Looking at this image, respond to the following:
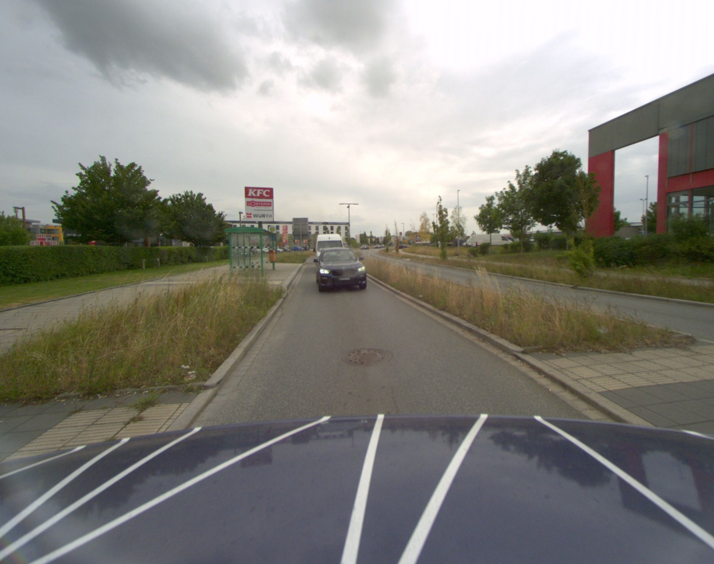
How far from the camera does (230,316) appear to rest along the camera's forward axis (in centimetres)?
638

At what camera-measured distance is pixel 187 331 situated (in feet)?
18.6

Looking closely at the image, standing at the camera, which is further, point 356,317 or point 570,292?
point 570,292

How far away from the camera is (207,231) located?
30.2 metres

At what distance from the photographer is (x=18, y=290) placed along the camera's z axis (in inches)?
463

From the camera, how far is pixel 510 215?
2729 centimetres

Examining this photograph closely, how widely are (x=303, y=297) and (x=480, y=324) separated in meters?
7.30

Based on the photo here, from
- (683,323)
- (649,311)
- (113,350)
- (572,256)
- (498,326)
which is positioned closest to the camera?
(113,350)

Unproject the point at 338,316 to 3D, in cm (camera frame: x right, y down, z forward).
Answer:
(-44, 88, 801)

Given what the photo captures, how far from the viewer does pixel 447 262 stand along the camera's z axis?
78.8 ft

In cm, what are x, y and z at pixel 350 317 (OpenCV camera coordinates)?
(-12, 90, 786)

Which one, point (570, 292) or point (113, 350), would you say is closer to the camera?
point (113, 350)

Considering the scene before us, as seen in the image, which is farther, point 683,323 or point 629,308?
point 629,308

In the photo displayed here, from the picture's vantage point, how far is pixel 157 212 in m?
18.6

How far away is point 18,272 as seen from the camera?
480 inches

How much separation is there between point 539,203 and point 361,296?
1716cm

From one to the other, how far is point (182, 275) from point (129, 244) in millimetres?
5190

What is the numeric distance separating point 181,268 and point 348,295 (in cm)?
1507

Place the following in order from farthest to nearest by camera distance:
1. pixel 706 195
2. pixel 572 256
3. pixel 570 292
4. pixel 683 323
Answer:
pixel 706 195, pixel 572 256, pixel 570 292, pixel 683 323

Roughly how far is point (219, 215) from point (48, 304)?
875 inches

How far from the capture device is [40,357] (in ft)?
13.8

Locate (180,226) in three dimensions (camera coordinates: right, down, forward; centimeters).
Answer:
(-1466, -473, 2670)

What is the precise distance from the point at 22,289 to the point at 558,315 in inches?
659
